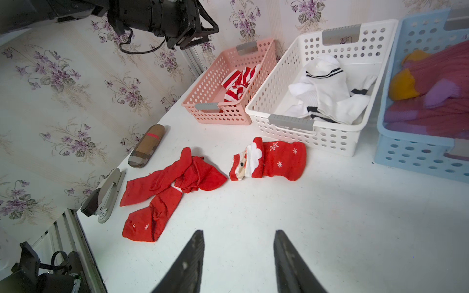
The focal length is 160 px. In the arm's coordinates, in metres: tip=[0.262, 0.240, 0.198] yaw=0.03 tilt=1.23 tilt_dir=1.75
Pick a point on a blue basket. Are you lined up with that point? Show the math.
Blue basket: at (411, 151)
Going straight down, the gripper lands at: (291, 278)
Gap right in the picture ~ 0.184 m
Gap up in the picture ~ 0.114 m
Picture right, in the arm's axes = (cos(yaw), sin(yaw)) = (cos(0.03), sin(0.03)) = (1.000, 0.030)
Picture up, in the arm's axes = (-sin(yaw), cos(yaw)) = (-0.030, 1.000)
Move = gap right * picture right + gap up * picture up = 0.184 * (1.000, 0.030) + 0.114 * (-0.030, 1.000) = (0.181, 0.120) m
New position = tip + move = (0.262, 0.240) + (0.181, 0.120) = (0.443, 0.360) m
Distance to move = sqrt(0.181**2 + 0.120**2) = 0.217 m
Lined up (within 0.02 m)? 0.217 >= 0.02, so no
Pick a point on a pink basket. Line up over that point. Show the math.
Pink basket: at (204, 104)
Going straight down, the gripper lands at: (291, 278)
Gap right in the picture ~ -0.138 m
Gap up in the picture ~ 0.337 m
Picture right, in the arm's axes = (cos(yaw), sin(yaw)) = (cos(0.03), sin(0.03)) = (1.000, 0.030)
Picture up, in the arm's axes = (-sin(yaw), cos(yaw)) = (-0.030, 1.000)
Move = gap right * picture right + gap up * picture up = -0.138 * (1.000, 0.030) + 0.337 * (-0.030, 1.000) = (-0.148, 0.333) m
New position = tip + move = (0.262, 0.240) + (-0.148, 0.333) = (0.114, 0.573) m
Distance to move = sqrt((-0.148)**2 + 0.333**2) = 0.364 m
Lined up already (within 0.02 m)? 0.364 >= 0.02, so no
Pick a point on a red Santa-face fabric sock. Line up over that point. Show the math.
Red Santa-face fabric sock: at (137, 231)
Going straight down, the gripper lands at: (291, 278)
Gap right in the picture ~ -0.314 m
Gap up in the picture ~ 0.085 m
Picture right, in the arm's axes = (cos(yaw), sin(yaw)) = (cos(0.03), sin(0.03)) = (1.000, 0.030)
Picture up, in the arm's axes = (-sin(yaw), cos(yaw)) = (-0.030, 1.000)
Move = gap right * picture right + gap up * picture up = -0.314 * (1.000, 0.030) + 0.085 * (-0.030, 1.000) = (-0.317, 0.076) m
New position = tip + move = (0.262, 0.240) + (-0.317, 0.076) = (-0.055, 0.316) m
Distance to move = sqrt((-0.317)**2 + 0.076**2) = 0.326 m
Lined up already (within 0.02 m)? 0.326 >= 0.02, so no
